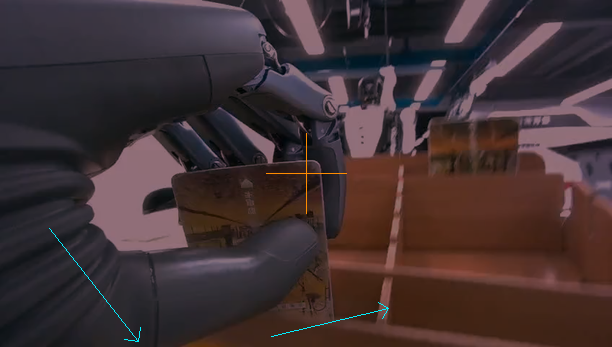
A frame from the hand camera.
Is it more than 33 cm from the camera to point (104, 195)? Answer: yep
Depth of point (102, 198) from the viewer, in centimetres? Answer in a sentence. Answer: The depth is 56.2 cm.
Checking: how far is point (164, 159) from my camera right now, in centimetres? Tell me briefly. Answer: 70.4 cm or so.
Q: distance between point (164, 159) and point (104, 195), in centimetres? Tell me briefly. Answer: About 16.4 cm.
